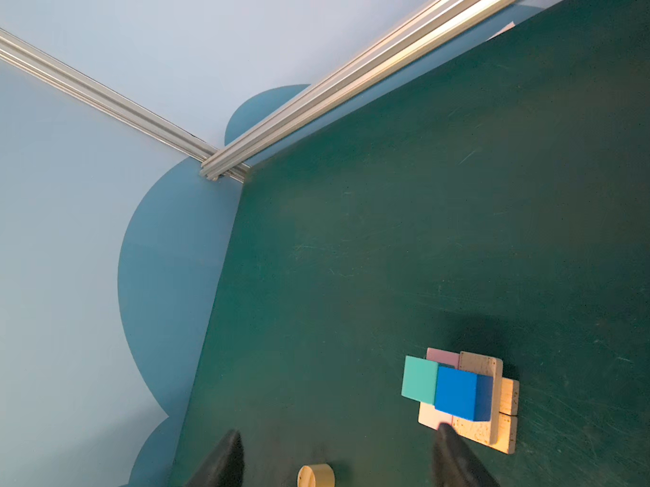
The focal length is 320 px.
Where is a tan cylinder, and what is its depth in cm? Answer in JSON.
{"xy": [314, 476], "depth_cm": 34.1}
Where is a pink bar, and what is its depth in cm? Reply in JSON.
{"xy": [447, 355], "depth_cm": 27.3}
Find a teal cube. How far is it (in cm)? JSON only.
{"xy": [418, 381], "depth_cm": 25.4}
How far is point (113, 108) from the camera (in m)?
0.633
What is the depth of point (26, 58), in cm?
55.1
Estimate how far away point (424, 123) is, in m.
0.406
